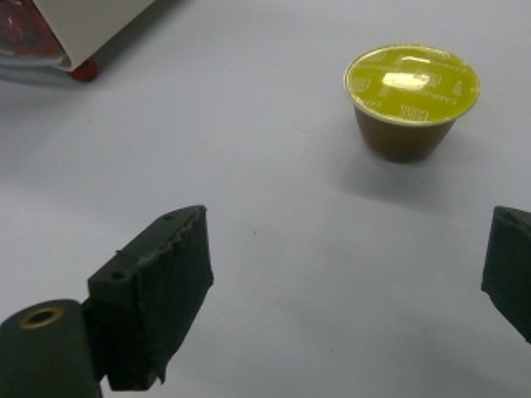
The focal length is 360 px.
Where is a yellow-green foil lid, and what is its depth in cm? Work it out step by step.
Location: (412, 85)
Edges: (345, 85), (478, 85)
Span in the image = 478 − 345 = 133 px
Actual span ≈ 5.1 cm
Depth = focal length × actual span ÷ span in the image = 360 × 5.1 ÷ 133 = 13.8 cm
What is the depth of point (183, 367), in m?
0.119
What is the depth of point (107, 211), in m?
0.158
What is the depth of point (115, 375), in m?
0.066
